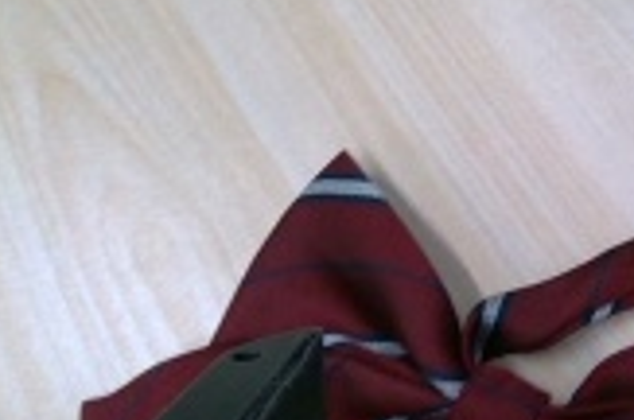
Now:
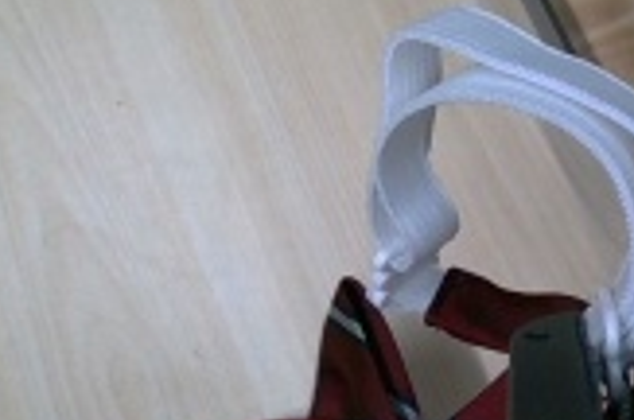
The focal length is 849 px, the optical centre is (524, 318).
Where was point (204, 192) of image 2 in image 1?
[232, 24]
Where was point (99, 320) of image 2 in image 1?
[117, 192]
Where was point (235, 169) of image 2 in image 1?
out of view
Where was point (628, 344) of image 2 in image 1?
moved
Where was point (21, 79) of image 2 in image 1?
out of view
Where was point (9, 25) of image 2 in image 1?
out of view
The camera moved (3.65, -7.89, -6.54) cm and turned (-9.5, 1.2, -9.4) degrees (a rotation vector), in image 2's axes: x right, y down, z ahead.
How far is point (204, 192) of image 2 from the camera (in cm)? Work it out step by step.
In image 1: (232, 24)
Lens distortion: small
Corrected for the turn = (232, 24) rotated by (9.5, -1.2, 9.4) degrees = (256, -198)
Disparity in y = -198 - 192 = -390 px
Pixels from centre = -198 - 318 = -516 px
Depth = (focal length * move down - pixels from centre * move ahead) / disparity = (849 * (-7.89) - (-516) * (-6.54)) / (-390) = (-6698.61 - 3374.64) / (-390) = -10073.25 / (-390) = 25.8 cm
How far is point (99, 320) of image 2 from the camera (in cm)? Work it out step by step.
In image 1: (117, 192)
Lens distortion: small
Corrected for the turn = (117, 192) rotated by (9.5, -1.2, 9.4) degrees = (115, -30)
Disparity in y = -30 - 320 = -350 px
Pixels from centre = -30 - 318 = -348 px
Depth = (focal length * move down - pixels from centre * move ahead) / disparity = (849 * (-7.89) - (-348) * (-6.54)) / (-350) = (-6698.61 - 2275.92) / (-350) = -8974.53 / (-350) = 25.6 cm
